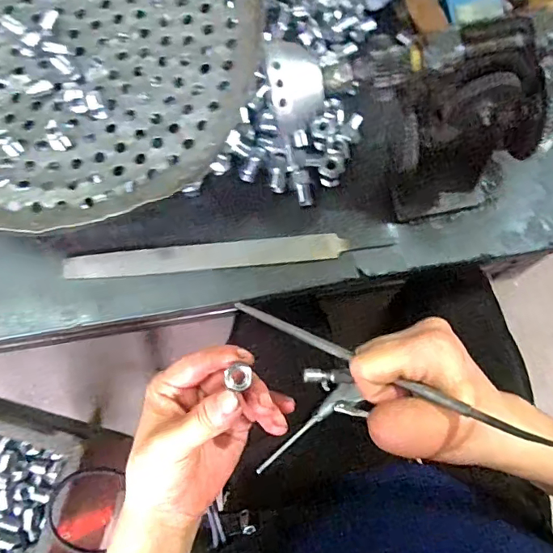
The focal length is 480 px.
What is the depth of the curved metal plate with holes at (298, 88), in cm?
28.9
